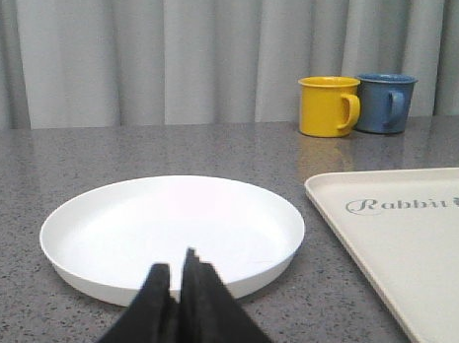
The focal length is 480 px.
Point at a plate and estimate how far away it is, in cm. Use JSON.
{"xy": [103, 239], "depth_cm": 36.8}
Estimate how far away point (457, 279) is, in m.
0.293
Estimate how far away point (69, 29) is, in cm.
66.4
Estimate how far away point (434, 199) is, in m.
0.413
